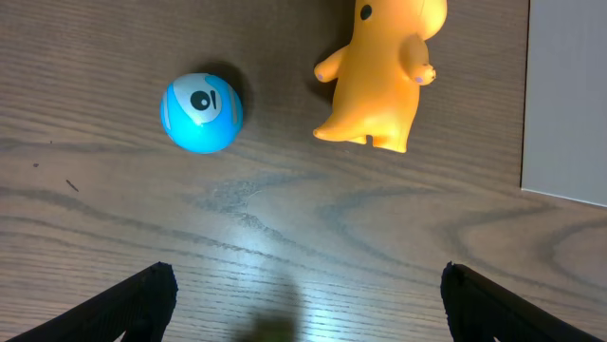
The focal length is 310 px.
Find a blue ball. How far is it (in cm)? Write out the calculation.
Location: (201, 105)
Endpoints: (160, 113), (242, 113)
Apparent span = 242 − 160 = 82 px
Real span ≈ 5.6 cm
Distance = focal length × real span / apparent span = 310 × 5.6 / 82 = 21.2 cm
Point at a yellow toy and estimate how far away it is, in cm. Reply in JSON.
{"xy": [380, 66], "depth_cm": 20.6}
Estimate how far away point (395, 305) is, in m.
0.287
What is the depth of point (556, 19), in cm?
26.8
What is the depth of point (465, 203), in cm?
28.1
